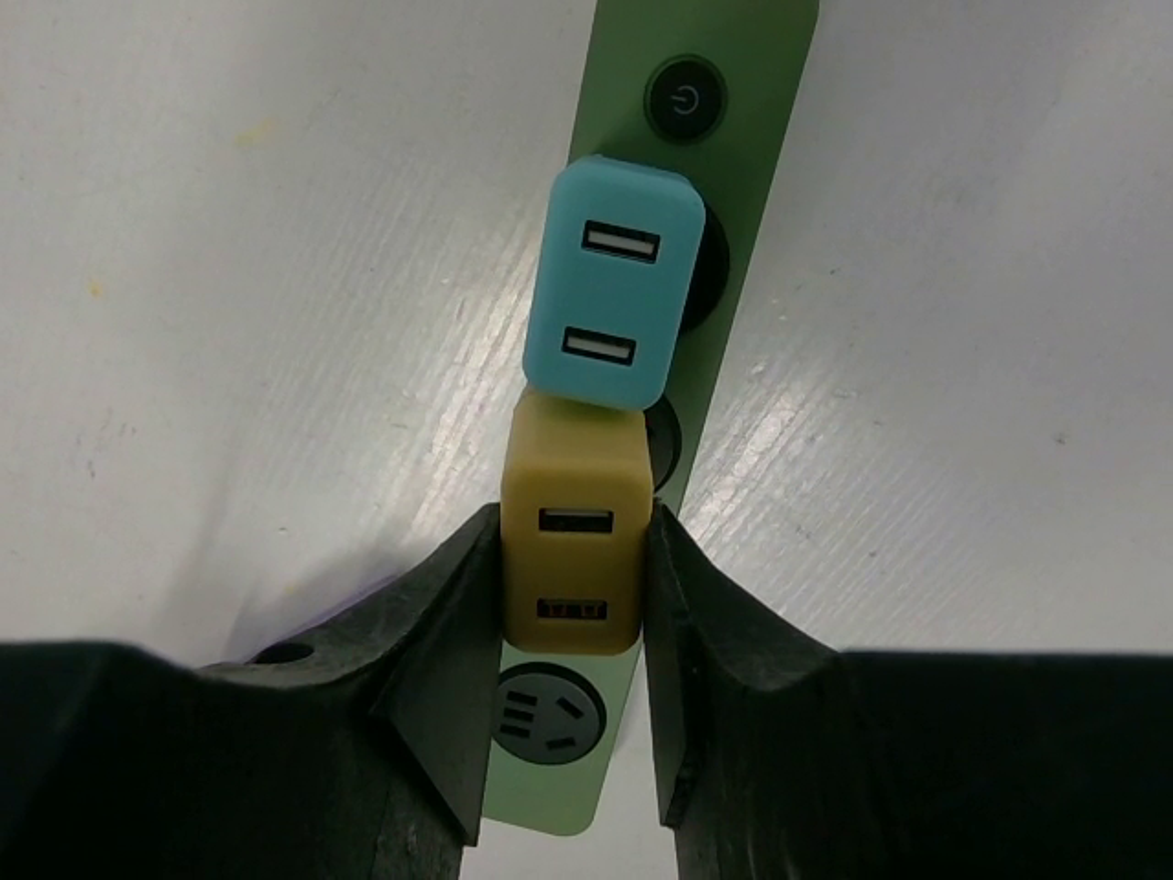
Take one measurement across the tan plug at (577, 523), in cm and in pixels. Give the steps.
Physical size: about 2.6 cm
Edge pixels: (501, 517), (645, 530)
Size in pixels = sqrt((645 - 501)^2 + (530 - 517)^2) = 145 px
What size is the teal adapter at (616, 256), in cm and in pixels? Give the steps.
Physical size: about 4.0 cm
Edge pixels: (584, 400), (637, 166)
Size in pixels = sqrt((637 - 584)^2 + (400 - 166)^2) = 240 px
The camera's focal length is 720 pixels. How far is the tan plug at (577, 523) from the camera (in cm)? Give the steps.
Depth = focal length * physical size / size in pixels = 720 * 2.6 / 145 = 12.9 cm
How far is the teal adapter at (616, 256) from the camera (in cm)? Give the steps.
Depth = focal length * physical size / size in pixels = 720 * 4.0 / 240 = 12.0 cm
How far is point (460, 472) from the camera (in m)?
0.221
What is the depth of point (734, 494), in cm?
21.5
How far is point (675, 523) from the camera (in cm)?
13.1
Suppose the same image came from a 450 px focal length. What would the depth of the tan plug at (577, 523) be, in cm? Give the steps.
Depth = focal length * physical size / size in pixels = 450 * 2.6 / 145 = 8.1 cm
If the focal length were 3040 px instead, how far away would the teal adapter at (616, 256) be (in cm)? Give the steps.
Depth = focal length * physical size / size in pixels = 3040 * 4.0 / 240 = 50.7 cm
